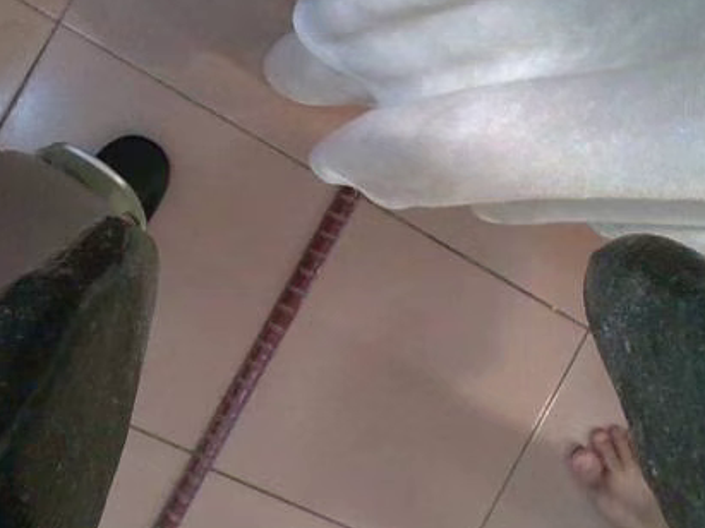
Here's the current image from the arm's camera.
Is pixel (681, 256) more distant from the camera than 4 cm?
Yes
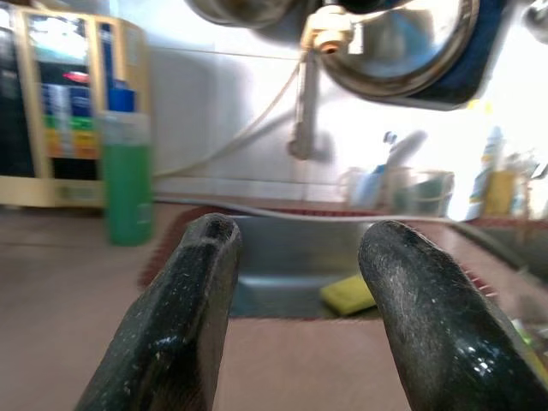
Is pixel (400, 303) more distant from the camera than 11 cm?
No
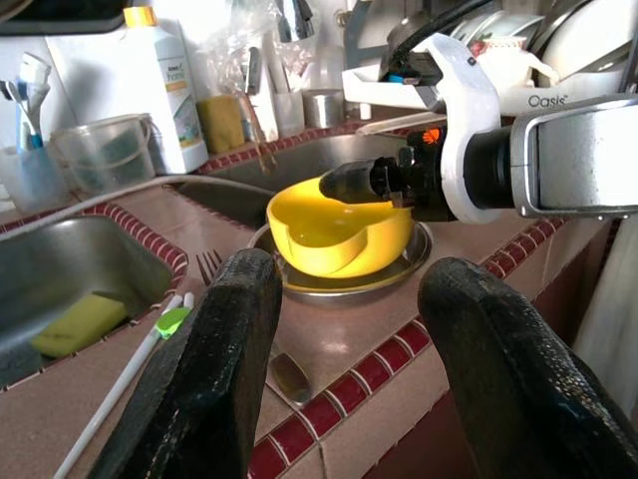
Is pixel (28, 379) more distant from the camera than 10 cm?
Yes
